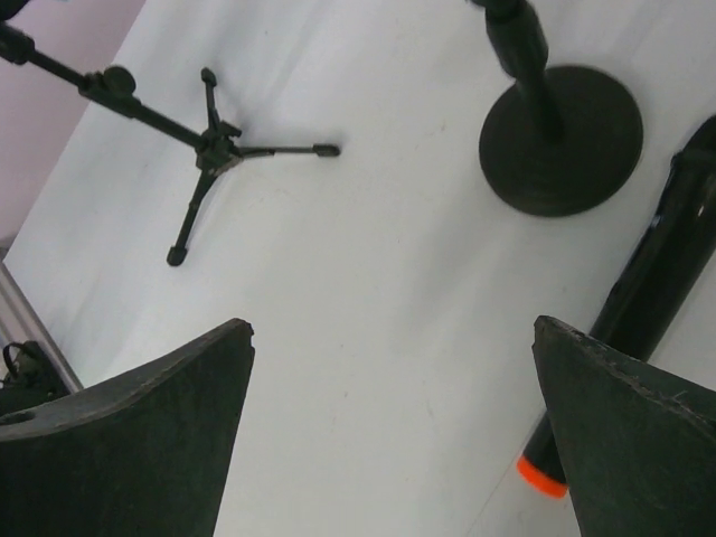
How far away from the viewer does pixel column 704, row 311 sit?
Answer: about 270 millimetres
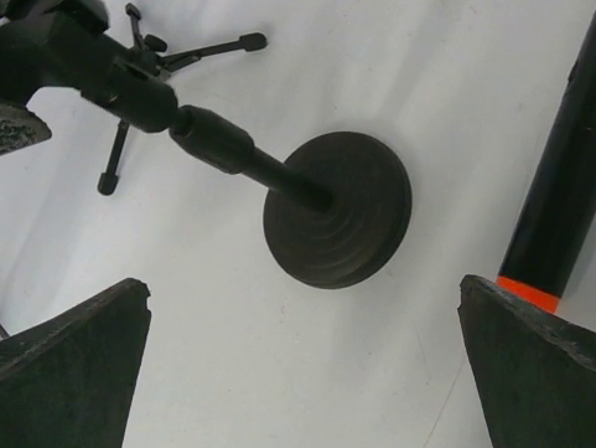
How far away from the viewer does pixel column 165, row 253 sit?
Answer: about 457 millimetres
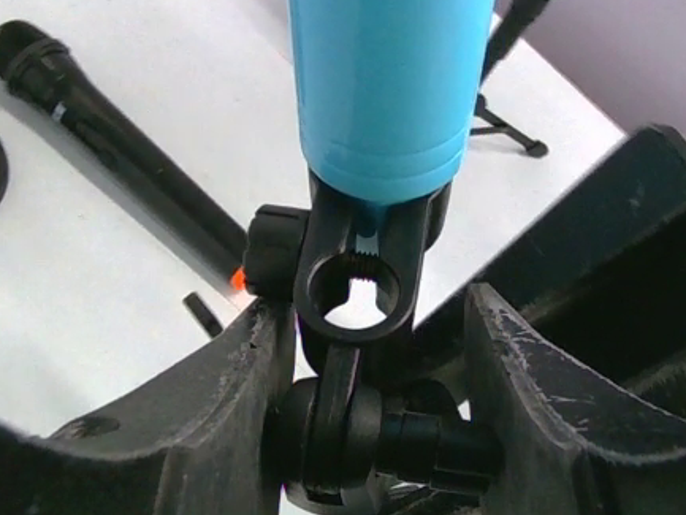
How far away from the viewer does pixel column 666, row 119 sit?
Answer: about 703 millimetres
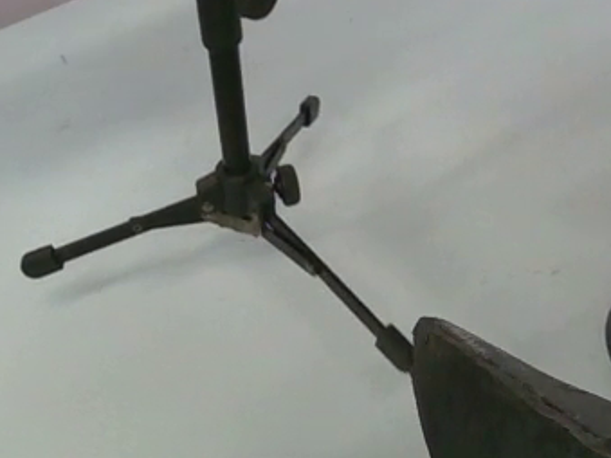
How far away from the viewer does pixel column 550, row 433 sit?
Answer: about 100 millimetres
